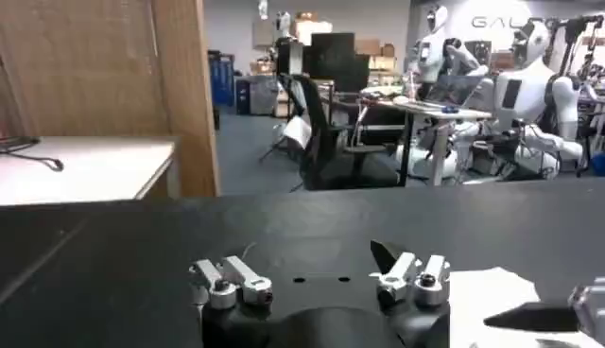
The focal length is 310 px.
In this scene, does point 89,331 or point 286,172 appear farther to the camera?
point 286,172

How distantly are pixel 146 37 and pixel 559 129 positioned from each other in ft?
6.90

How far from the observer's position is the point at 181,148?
1.18 m

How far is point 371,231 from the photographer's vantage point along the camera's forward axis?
0.49 metres

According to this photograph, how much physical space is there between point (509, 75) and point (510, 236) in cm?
184.6

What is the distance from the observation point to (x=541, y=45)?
1.73m

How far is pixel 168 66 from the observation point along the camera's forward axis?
114.1cm

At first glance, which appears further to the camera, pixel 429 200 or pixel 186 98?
pixel 186 98

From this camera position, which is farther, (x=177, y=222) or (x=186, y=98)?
(x=186, y=98)

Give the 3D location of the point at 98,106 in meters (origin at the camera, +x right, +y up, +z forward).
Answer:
(-0.787, 0.265, 1.207)

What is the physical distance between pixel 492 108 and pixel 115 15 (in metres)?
2.10

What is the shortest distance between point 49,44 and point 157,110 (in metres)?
0.41

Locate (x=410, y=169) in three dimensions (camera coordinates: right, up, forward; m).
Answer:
(1.114, 0.046, 3.144)

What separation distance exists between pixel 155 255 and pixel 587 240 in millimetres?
628

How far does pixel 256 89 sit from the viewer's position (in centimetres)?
629.3

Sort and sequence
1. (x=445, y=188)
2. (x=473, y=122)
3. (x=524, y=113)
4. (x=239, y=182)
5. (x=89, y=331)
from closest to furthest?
(x=89, y=331) < (x=445, y=188) < (x=524, y=113) < (x=473, y=122) < (x=239, y=182)

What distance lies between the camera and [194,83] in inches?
39.93

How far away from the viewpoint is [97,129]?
1.22 meters

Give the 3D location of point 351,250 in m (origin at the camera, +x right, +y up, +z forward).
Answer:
(0.072, -0.108, 0.443)

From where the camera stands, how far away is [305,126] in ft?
12.81

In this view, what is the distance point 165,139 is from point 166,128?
13.0 cm

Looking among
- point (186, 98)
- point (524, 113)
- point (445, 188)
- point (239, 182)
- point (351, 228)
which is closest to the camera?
point (351, 228)

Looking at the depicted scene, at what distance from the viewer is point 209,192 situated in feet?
3.72
